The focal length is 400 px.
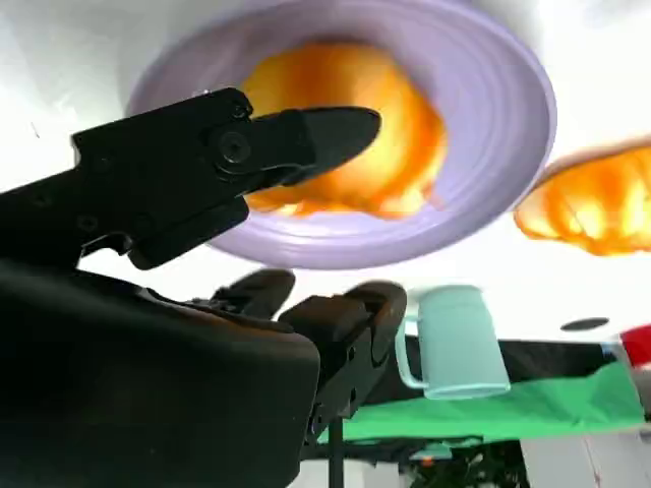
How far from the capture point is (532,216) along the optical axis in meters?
0.24

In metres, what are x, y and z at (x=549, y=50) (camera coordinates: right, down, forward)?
(0.091, -0.081, 0.161)

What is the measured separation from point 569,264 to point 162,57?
1.137 ft

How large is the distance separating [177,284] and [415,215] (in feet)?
0.77

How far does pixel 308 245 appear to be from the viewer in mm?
275

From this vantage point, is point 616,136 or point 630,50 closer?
point 630,50

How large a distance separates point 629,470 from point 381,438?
154.2 cm

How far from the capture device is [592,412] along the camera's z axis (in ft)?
2.54

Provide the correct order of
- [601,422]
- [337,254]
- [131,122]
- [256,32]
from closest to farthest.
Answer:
[131,122] → [256,32] → [337,254] → [601,422]

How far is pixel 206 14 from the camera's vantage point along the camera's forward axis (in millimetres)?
145

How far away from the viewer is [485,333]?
1.195 ft

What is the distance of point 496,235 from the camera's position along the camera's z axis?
0.30 metres

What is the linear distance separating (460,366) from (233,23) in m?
0.31

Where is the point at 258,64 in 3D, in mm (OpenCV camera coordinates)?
(-28, -76, 164)

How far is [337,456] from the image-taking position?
2.074 feet

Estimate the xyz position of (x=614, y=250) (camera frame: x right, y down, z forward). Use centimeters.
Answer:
(17.8, 0.2, 24.4)

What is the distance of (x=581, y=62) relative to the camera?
16.6cm

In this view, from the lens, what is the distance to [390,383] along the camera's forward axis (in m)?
0.75

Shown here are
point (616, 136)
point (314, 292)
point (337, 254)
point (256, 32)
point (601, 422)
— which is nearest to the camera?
point (256, 32)

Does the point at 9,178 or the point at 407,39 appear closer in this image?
the point at 407,39

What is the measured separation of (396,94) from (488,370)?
27.7 centimetres

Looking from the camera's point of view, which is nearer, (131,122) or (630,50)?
(131,122)

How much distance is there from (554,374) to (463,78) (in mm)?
799
